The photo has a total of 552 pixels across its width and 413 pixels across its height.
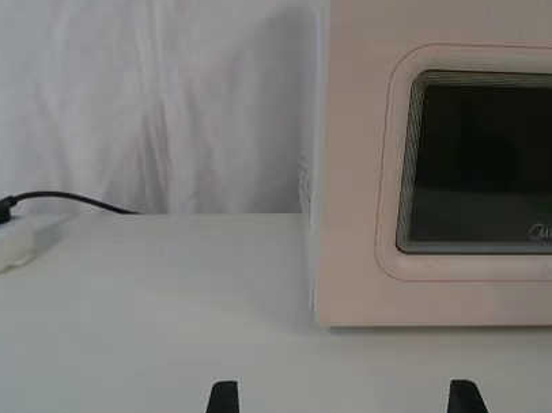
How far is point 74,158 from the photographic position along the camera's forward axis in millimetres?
684

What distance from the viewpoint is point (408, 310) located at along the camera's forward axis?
1.259 ft

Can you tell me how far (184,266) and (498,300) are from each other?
28.1 centimetres

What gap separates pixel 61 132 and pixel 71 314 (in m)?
0.31

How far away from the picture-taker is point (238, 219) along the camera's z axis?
62.8 centimetres

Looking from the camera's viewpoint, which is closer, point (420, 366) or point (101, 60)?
point (420, 366)

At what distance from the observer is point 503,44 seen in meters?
0.31

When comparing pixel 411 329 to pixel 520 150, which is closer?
pixel 520 150

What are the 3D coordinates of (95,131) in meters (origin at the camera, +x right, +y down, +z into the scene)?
(-0.218, -0.092, 0.673)

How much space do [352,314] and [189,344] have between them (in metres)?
0.12

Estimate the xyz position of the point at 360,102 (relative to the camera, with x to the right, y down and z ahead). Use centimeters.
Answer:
(5.2, -6.3, 32.5)

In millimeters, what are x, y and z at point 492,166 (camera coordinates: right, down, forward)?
(144, -27, 349)

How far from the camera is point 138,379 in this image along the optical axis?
36.0cm

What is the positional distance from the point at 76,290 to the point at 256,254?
0.542ft

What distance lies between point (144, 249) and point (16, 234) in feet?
0.38

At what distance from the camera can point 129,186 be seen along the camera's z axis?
700 mm

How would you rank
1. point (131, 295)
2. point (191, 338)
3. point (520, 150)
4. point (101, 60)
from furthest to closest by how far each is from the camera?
point (101, 60)
point (131, 295)
point (191, 338)
point (520, 150)

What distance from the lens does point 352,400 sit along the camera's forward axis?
335 millimetres

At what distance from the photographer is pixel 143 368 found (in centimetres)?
37.1

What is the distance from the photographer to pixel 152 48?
0.64 m

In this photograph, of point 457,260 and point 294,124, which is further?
point 294,124

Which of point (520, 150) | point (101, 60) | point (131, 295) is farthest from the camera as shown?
point (101, 60)

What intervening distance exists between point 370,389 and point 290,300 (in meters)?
0.12
